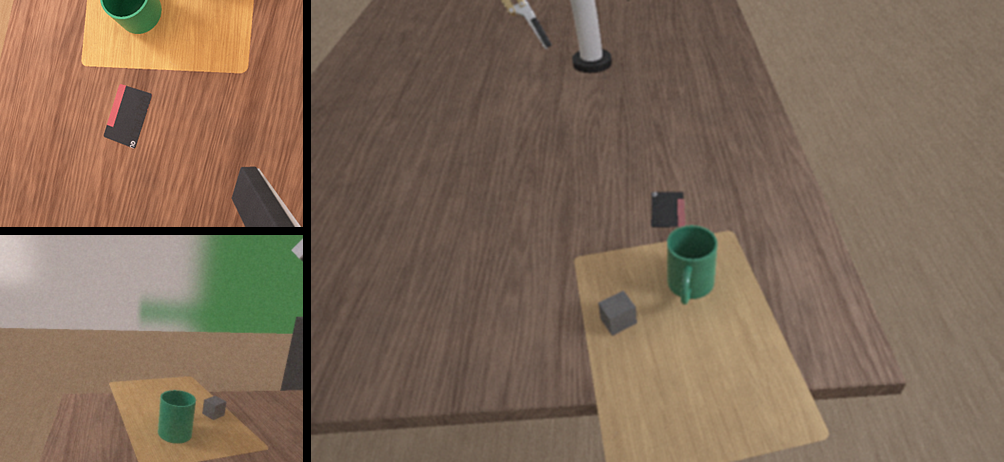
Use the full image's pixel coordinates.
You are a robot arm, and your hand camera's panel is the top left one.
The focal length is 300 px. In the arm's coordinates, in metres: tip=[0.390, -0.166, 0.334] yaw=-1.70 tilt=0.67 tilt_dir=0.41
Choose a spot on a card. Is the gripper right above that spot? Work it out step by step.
Card: pixel (127, 115)
Spot straight below the gripper: (189, 136)
Error right in the picture ≈ -0.090 m
Error up in the picture ≈ 0.031 m
Picture right, in the arm's axes = (cos(yaw), sin(yaw)) = (cos(-1.70), sin(-1.70)) = (-0.129, -0.992)
Picture up, in the arm's axes = (-sin(yaw), cos(yaw)) = (0.992, -0.129)
Move = error right × picture right + error up × picture up = -0.090 × (-0.129, -0.992) + 0.031 × (0.992, -0.129) = (0.042, 0.085) m
Goal = tip + move = (0.390, -0.166) + (0.042, 0.085) = (0.432, -0.081) m
Distance to move = √(0.042² + 0.085²) = 0.095 m
Lined up (within 0.02 m)? 0.095 ≥ 0.02, so no
